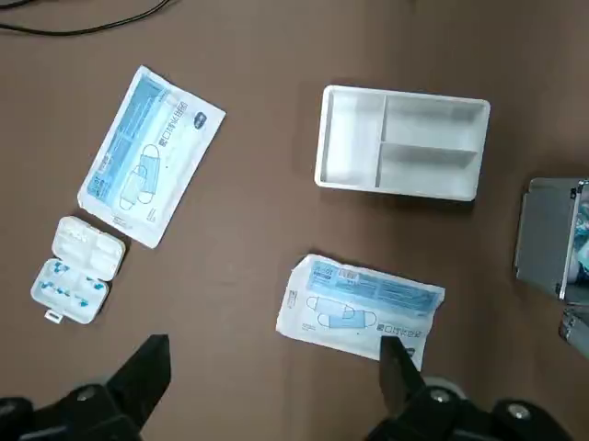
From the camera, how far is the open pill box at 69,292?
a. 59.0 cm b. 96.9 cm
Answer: a.
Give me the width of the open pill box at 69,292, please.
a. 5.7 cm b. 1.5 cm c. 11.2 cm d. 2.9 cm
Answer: c.
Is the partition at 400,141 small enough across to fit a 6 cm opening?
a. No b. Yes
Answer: a.
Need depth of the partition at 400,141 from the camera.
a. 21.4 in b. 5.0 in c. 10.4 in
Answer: a.
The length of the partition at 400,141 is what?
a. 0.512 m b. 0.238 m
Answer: b.
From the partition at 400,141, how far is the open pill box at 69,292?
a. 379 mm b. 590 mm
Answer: b.
